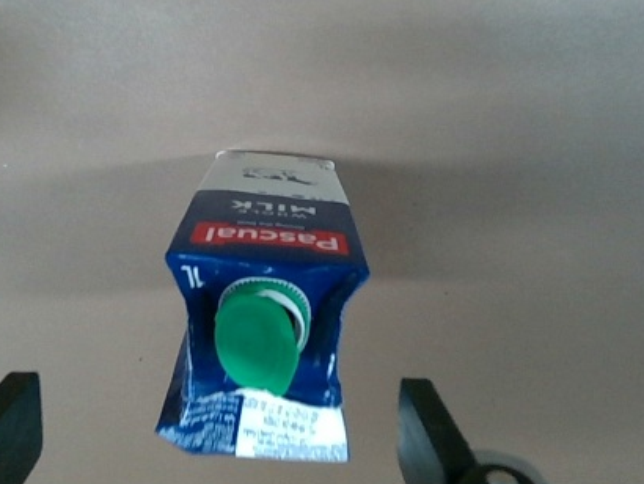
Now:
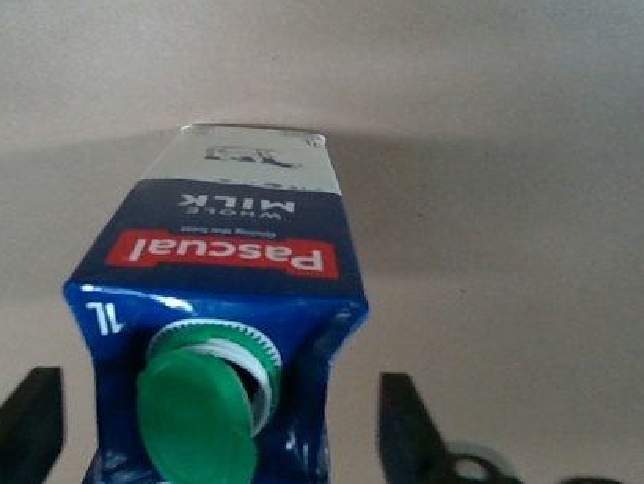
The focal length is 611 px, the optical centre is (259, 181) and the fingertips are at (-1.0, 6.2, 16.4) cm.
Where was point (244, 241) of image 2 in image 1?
[282, 230]
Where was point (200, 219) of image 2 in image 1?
[249, 216]
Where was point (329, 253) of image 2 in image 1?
[342, 240]
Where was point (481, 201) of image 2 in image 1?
[462, 218]
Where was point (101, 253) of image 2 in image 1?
[185, 235]
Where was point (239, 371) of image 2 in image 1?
[285, 309]
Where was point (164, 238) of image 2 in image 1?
[227, 227]
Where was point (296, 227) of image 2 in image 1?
[318, 223]
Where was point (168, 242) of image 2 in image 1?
[230, 230]
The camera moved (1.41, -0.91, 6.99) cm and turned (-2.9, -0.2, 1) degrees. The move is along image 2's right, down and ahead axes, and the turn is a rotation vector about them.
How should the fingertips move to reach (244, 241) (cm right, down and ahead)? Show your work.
Match in image 1: (282, 230)
Lens distortion: small
Corrected for the turn = (282, 230) rotated by (2.9, 0.2, -1) degrees = (285, 199)
Shift in y = 199 - 241 = -42 px
Pixels from centre = 199 - 181 = 18 px
Depth = (focal length * move down - pixels from centre * move ahead) / shift = (611 * (-0.91) - 18 * 6.99) / (-42) = (-556.01 - 125.82) / (-42) = -681.83 / (-42) = 16.2 cm
Right of the camera = (x - centre x) * depth / focal length = (244 - 259) * 16.2 / 611 = -0.4 cm
Down from the camera = (y - centre y) * depth / focal length = (241 - 181) * 16.2 / 611 = 1.6 cm
From the fingertips = (right, down, depth) - fingertips = (-0.4, 1.6, 16.2) - (-1.0, 6.2, 16.4) = (0.6, -4.6, -0.2) cm
Between the fingers? no
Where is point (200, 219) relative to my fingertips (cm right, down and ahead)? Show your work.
Match in image 1: (249, 216)
Lens distortion: small
Corrected for the turn = (249, 216) rotated by (2.9, 0.2, -1) degrees = (251, 185)
Shift in x = 251 - 200 = 51 px
Pixels from centre = 251 - 259 = -8 px
Depth = (focal length * move right - pixels from centre * move ahead) / shift = (611 * 1.41 - (-8) * 6.99) / 51 = (861.51 - (-55.92)) / 51 = 917.43 / 51 = 18.0 cm
Right of the camera = (x - centre x) * depth / focal length = (200 - 259) * 18.0 / 611 = -1.7 cm
Down from the camera = (y - centre y) * depth / focal length = (219 - 181) * 18.0 / 611 = 1.1 cm
From the fingertips = (right, down, depth) - fingertips = (-1.7, 1.1, 18.0) - (-1.0, 6.2, 16.4) = (-0.7, -5.1, 1.6) cm
Between the fingers? no
